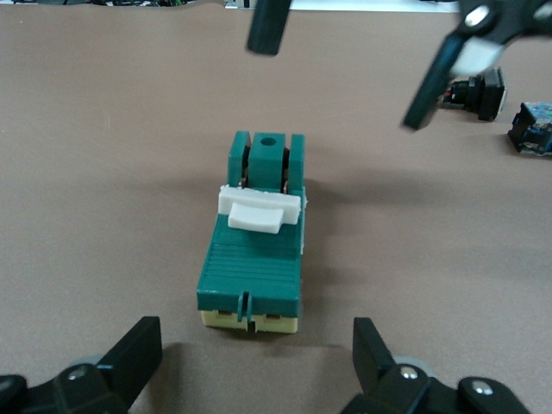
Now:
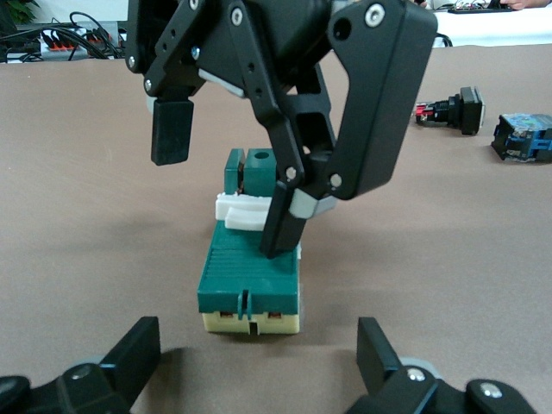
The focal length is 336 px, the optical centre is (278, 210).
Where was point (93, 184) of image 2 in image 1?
[91, 154]
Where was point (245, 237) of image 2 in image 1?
[247, 233]
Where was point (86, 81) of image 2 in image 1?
[83, 31]
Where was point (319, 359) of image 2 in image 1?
[315, 361]
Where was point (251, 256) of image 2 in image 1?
[252, 254]
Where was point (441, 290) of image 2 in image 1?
[441, 294]
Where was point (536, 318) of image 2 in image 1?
[534, 330]
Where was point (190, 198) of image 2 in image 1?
[191, 177]
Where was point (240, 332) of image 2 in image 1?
[237, 328]
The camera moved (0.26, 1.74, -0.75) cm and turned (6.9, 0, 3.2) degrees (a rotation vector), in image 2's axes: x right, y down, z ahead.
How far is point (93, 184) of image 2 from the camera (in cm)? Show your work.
Same point in image 1: (91, 154)
Lens distortion: small
Without the rotation = (91, 154) rotated by (-6.9, 0, -3.2) degrees = (91, 205)
Parallax in y = 205 - 184 = 21 px
Pixels from centre = 205 - 210 = -5 px
Depth = (focal length * move down - pixels from centre * move ahead) / parallax = (336 * 1.74 - (-5) * (-0.75)) / 21 = (584.64 - 3.75) / 21 = 580.89 / 21 = 27.7 cm
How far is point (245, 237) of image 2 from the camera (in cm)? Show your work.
Same point in image 1: (247, 233)
Lens distortion: small
Without the rotation = (247, 233) rotated by (-6.9, 0, -3.2) degrees = (249, 276)
Parallax in y = 276 - 237 = 39 px
Pixels from centre = 276 - 210 = 66 px
Depth = (focal length * move down - pixels from centre * move ahead) / parallax = (336 * 1.74 - 66 * (-0.75)) / 39 = (584.64 - (-49.5)) / 39 = 634.14 / 39 = 16.3 cm
